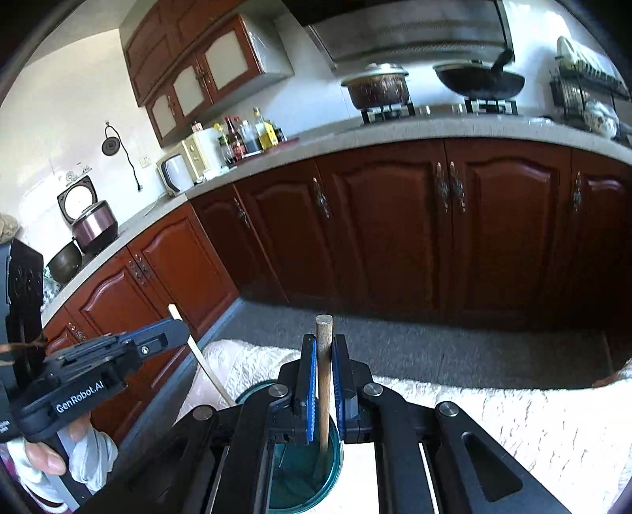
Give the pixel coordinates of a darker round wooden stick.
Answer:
[325,380]

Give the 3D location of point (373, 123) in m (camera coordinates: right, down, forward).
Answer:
(0.177, -0.510, 0.659)

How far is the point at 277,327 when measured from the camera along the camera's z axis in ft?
4.14

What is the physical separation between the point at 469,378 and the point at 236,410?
91.6 cm

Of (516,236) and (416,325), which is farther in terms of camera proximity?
(416,325)

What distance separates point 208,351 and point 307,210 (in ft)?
2.00

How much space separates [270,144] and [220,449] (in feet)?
4.14

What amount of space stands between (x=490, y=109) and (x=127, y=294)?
165.5 centimetres

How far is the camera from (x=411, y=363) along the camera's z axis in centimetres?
86.5

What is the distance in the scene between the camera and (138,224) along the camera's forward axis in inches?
35.50

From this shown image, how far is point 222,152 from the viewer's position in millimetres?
1160

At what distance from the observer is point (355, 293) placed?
1.03m

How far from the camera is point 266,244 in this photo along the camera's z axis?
1076 millimetres

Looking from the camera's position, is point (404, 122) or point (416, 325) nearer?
point (404, 122)

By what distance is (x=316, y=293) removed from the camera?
1.14 meters

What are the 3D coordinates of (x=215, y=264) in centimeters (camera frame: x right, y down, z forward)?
(-59.1, -9.7, 131.0)

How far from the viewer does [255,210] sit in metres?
0.96

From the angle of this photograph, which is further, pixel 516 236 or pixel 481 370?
pixel 481 370
